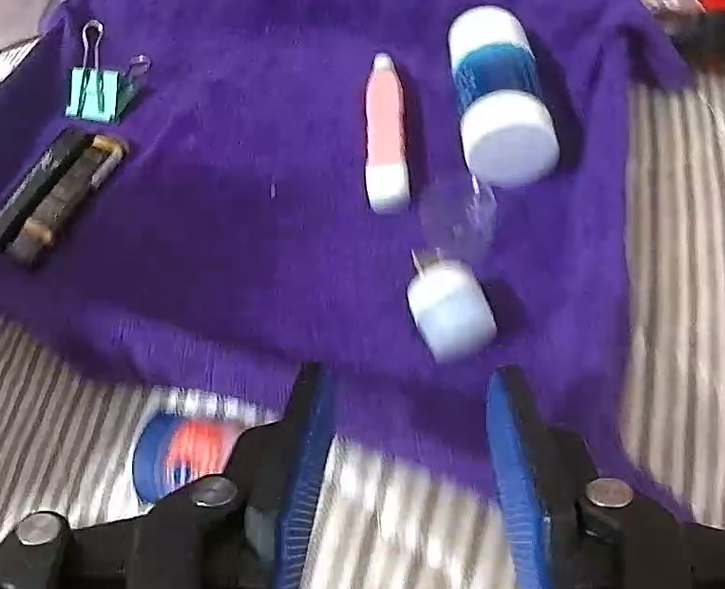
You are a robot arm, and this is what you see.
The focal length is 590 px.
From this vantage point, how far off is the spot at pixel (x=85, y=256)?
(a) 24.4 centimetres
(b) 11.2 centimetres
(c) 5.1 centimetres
a
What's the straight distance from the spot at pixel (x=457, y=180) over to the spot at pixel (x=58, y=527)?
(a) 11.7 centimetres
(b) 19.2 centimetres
b
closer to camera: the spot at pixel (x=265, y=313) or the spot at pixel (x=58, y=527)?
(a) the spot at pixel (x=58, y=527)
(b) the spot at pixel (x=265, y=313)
a
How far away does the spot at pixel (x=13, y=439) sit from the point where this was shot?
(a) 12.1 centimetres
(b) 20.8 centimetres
b
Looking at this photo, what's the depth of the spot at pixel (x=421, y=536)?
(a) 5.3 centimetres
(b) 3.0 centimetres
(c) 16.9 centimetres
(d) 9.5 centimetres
c
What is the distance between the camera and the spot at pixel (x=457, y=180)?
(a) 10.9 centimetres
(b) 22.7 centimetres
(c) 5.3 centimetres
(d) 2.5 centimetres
b
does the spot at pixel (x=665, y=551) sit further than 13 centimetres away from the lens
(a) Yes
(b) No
b
